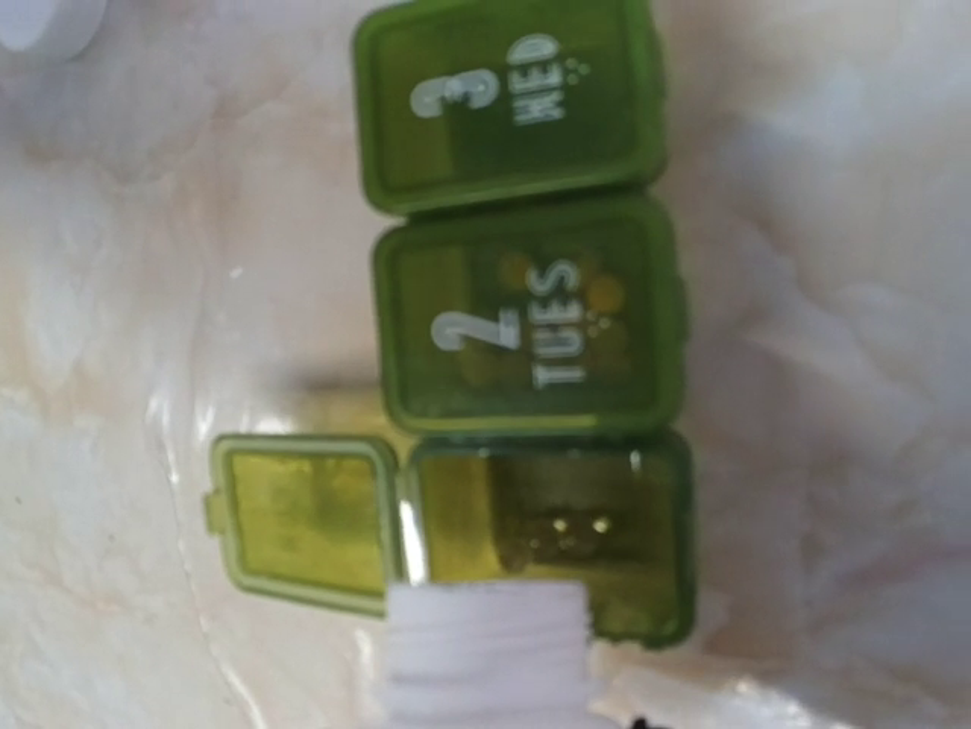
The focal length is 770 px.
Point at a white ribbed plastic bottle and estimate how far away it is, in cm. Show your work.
Position in the image: (483, 653)
Edges: (389, 655), (586, 655)
Span in the image = 586 − 389 = 197 px
Real span ≈ 2.2 cm
Depth = focal length × real span / span in the image = 770 × 2.2 / 197 = 8.6 cm
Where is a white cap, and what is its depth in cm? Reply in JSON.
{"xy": [38, 29], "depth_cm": 14.5}
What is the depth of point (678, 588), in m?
0.09
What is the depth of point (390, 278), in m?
0.10
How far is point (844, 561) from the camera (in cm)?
10.5
